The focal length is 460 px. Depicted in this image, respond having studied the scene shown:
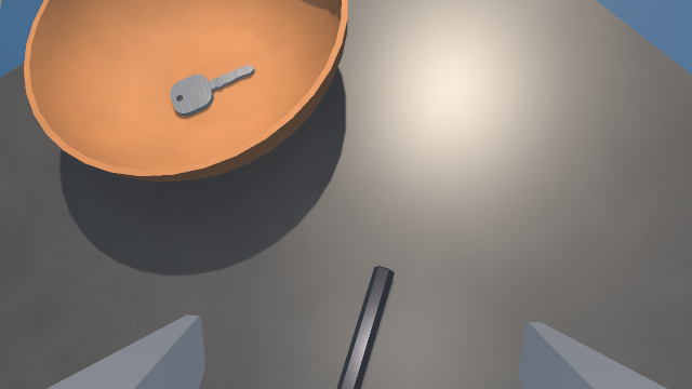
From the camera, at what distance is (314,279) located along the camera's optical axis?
8.83 inches

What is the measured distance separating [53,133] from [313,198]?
0.123 meters

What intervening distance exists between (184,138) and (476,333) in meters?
0.180

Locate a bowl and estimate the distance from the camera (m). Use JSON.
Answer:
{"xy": [157, 44], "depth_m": 0.280}

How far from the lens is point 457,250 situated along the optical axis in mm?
220

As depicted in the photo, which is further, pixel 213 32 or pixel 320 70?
pixel 213 32

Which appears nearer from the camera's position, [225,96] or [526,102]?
[526,102]

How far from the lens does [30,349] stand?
231 mm

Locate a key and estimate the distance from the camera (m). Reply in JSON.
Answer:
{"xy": [202, 90], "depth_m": 0.263}

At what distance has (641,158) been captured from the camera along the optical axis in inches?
8.79

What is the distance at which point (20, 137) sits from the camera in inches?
10.92

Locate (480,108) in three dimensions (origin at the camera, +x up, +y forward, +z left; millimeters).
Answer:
(45, 244, -71)

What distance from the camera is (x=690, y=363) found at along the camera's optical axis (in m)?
0.191

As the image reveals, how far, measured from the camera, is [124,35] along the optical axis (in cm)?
27.3

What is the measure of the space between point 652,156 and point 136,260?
0.857ft

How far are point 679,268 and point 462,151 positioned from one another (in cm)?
10.8

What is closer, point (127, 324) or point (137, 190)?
point (127, 324)

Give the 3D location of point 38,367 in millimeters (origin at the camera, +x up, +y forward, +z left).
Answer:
(-85, 227, 151)

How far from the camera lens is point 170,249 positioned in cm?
24.0
